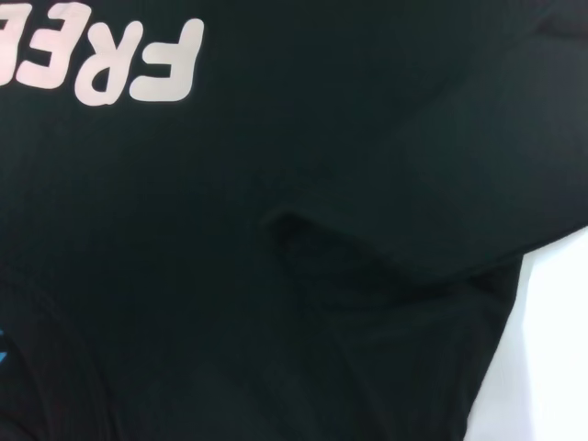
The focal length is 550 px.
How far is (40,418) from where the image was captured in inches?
10.07

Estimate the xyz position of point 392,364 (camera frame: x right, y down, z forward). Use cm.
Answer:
(3.6, 5.5, 21.5)

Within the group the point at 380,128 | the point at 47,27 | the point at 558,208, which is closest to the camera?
the point at 558,208

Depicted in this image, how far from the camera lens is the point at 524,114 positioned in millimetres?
218

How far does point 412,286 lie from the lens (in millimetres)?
219

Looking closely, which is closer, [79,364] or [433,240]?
[433,240]

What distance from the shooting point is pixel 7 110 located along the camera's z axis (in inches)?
12.32

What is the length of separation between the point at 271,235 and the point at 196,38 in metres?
0.12

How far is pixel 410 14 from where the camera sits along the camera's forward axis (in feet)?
0.83

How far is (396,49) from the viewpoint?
250 mm

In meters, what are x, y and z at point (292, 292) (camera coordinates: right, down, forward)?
(-0.003, 0.030, 0.236)

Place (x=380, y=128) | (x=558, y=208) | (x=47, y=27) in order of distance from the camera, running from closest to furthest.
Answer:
(x=558, y=208) < (x=380, y=128) < (x=47, y=27)

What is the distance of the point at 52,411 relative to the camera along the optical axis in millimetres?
255

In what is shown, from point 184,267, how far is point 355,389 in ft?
0.31

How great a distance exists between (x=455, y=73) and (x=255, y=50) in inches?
3.81

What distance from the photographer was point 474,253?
209 millimetres

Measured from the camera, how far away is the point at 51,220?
284 mm

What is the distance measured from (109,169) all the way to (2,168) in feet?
0.22

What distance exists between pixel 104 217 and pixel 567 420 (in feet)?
0.71

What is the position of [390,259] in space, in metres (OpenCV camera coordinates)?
(0.035, 0.015, 0.218)

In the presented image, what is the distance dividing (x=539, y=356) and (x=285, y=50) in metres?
0.17

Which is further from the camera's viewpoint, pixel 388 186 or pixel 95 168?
pixel 95 168

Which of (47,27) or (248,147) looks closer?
(248,147)
